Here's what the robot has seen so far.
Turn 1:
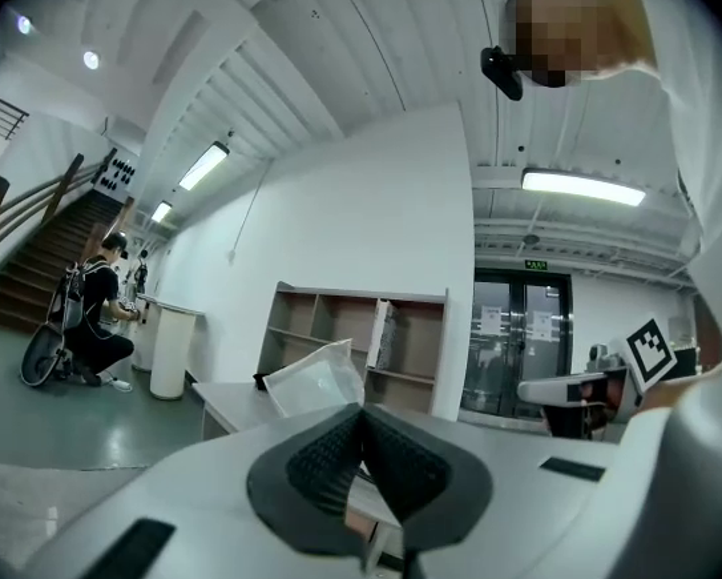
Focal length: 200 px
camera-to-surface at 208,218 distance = 2.58 m
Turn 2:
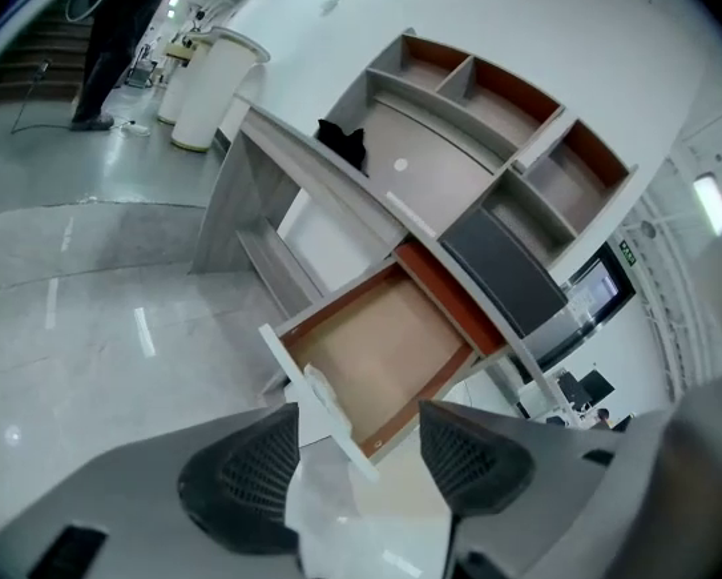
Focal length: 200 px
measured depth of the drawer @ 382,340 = 0.31 m
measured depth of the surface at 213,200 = 0.61 m
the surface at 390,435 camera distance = 0.22 m
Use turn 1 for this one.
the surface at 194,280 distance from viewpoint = 2.13 m
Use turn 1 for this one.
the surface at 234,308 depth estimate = 1.51 m
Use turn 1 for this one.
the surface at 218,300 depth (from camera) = 1.68 m
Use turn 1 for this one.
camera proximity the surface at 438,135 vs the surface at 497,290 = The surface at 438,135
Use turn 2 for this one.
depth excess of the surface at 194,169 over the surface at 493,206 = 0.33 m
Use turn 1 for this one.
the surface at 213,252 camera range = 2.06 m
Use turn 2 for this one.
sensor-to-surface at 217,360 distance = 0.60 m
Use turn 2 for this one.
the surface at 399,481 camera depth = 0.63 m
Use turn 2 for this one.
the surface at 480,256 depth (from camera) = 0.30 m
